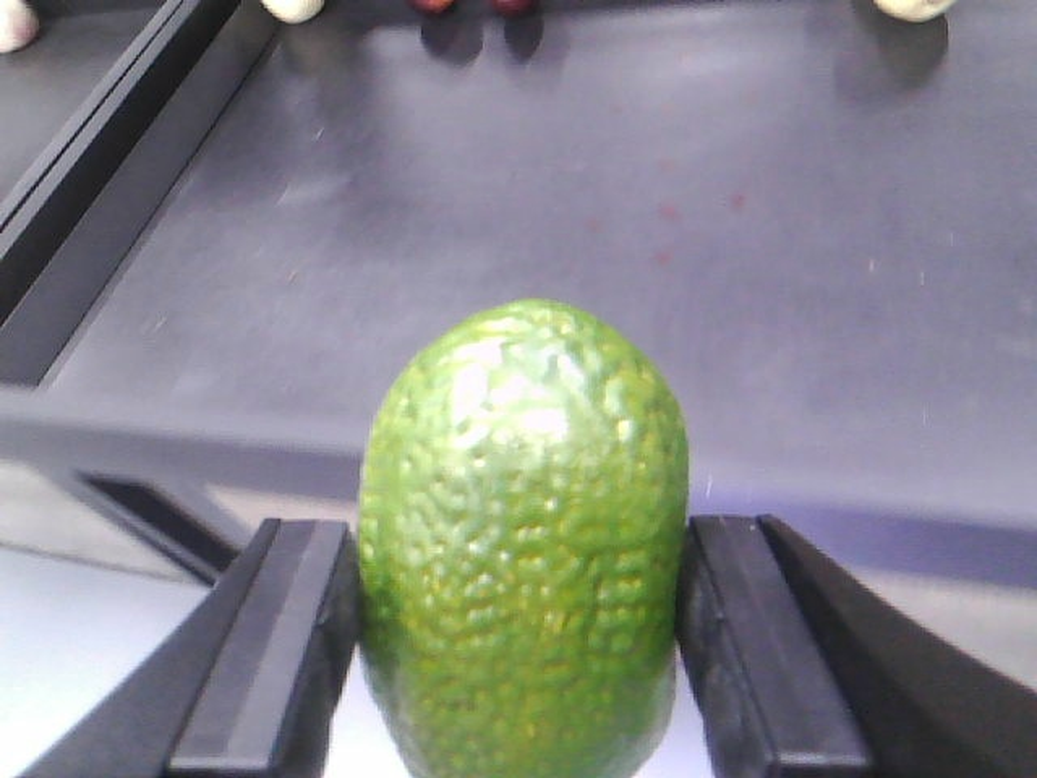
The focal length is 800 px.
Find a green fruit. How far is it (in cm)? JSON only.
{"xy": [524, 495], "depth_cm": 10.4}
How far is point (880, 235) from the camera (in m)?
0.587
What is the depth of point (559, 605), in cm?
10.6
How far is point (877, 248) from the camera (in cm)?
58.1
